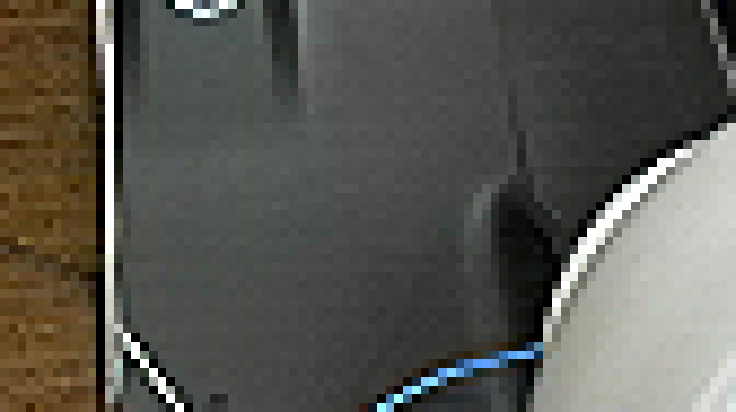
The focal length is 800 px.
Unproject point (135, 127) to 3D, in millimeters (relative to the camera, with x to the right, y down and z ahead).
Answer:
(-120, -41, 417)

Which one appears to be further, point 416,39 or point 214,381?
point 416,39

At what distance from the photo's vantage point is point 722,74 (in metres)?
0.543

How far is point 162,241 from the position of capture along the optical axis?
406mm

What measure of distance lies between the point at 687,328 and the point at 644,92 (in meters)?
0.428

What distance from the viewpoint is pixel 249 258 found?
41.1 cm

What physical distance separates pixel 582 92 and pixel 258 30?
8.54 inches

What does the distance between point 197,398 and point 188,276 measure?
0.197 ft

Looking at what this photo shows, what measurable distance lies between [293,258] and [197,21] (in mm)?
140

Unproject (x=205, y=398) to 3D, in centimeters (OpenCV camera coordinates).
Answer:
(-7.8, 9.3, 39.0)

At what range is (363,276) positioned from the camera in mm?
418

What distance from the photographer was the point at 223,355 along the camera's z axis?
396mm

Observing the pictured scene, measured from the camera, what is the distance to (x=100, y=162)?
0.441 meters

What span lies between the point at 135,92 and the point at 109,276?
3.81 inches

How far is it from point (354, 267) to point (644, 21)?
11.34 inches

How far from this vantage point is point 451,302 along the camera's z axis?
0.421m

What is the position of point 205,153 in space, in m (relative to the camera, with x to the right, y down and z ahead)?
(-0.085, -0.028, 0.421)

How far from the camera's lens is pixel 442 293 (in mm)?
422

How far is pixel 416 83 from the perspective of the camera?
0.452 metres
